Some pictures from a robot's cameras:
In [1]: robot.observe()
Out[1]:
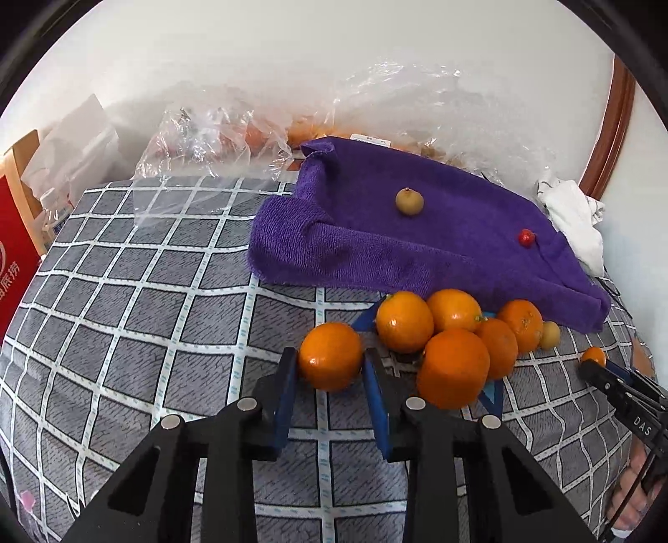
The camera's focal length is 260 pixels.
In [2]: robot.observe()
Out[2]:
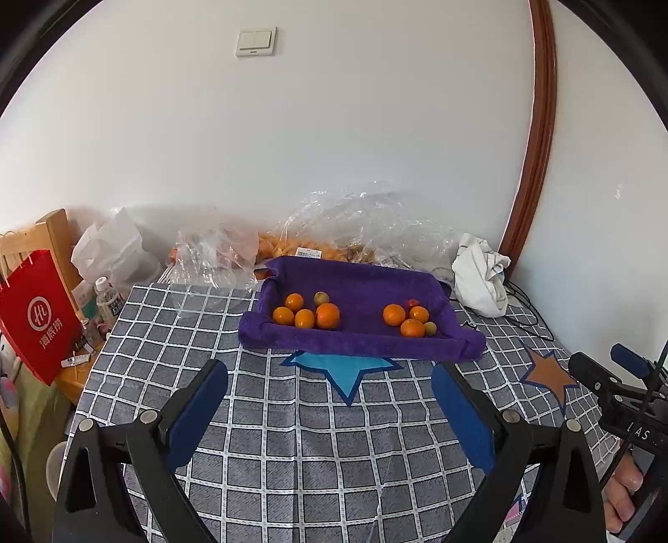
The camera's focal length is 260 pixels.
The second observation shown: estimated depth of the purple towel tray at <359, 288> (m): 0.514
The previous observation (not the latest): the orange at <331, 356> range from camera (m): 0.106
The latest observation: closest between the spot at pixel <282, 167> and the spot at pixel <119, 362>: spot at pixel <119, 362>
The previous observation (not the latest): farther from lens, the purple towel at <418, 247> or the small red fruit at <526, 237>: small red fruit
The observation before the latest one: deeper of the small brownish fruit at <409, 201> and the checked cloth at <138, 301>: small brownish fruit
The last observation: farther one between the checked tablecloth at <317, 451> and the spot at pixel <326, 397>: spot at pixel <326, 397>
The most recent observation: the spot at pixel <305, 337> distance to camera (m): 0.359
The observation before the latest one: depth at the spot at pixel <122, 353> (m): 0.109
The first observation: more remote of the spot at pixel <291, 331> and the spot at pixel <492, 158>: spot at pixel <492, 158>
